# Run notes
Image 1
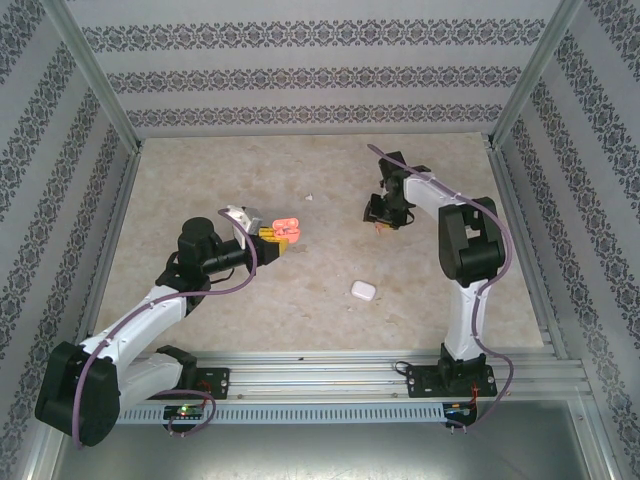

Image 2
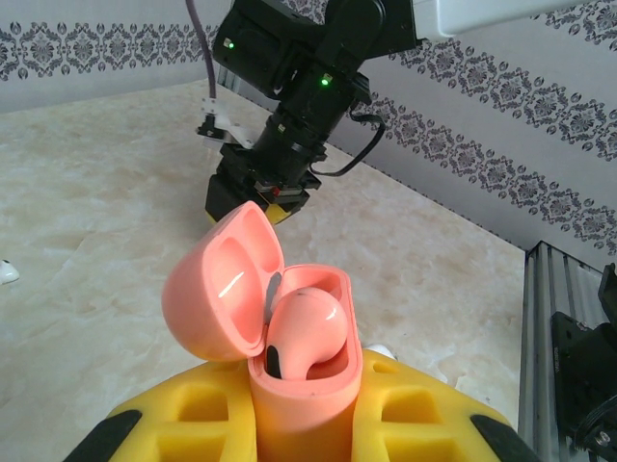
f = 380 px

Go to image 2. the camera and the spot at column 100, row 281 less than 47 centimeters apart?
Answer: Yes
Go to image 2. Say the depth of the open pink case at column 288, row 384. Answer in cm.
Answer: 6.5 centimeters
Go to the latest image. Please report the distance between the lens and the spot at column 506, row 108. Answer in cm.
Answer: 63.3 centimeters
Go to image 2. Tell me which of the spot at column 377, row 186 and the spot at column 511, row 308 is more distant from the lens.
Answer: The spot at column 377, row 186
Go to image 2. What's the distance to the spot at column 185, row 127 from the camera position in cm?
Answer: 61.3 centimeters
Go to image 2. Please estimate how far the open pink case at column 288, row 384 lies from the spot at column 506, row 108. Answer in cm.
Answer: 70.7 centimeters
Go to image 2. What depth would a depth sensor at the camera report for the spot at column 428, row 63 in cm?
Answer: 66.2 centimeters
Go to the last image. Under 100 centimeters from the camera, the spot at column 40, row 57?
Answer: Yes
